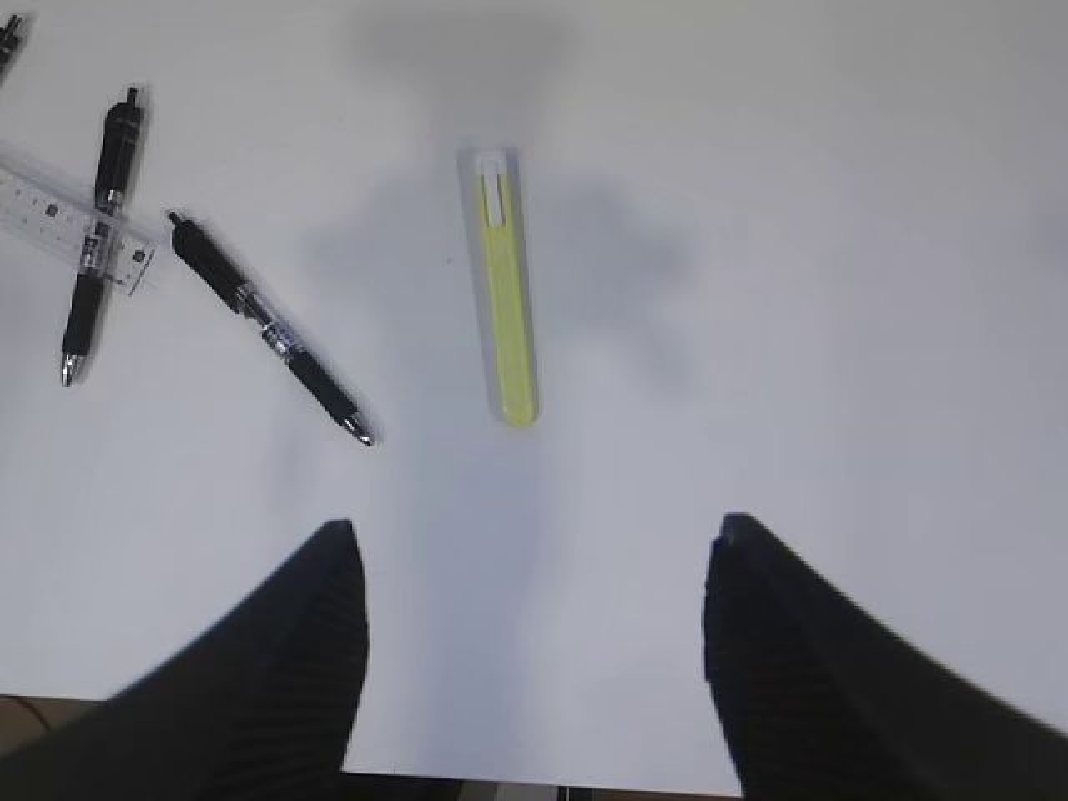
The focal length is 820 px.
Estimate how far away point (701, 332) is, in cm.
37.5
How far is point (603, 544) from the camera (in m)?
0.373
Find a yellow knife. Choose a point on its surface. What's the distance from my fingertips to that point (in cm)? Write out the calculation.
Where the fingertips would meet: at (529, 540), depth ≈ 12.1 cm
Yellow knife: at (509, 284), depth ≈ 37.4 cm
Ahead = object depth − fingertip depth = 37.4 − 12.1 = 25.3 cm
Right of the fingertips ≈ -1.1 cm
Down from the fingertips ≈ -6.4 cm
Total distance = √(ahead² + right² + down²) = √(25.3² + (-1.1)² + (-6.4)²) = 26.1 cm
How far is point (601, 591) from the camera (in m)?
0.371
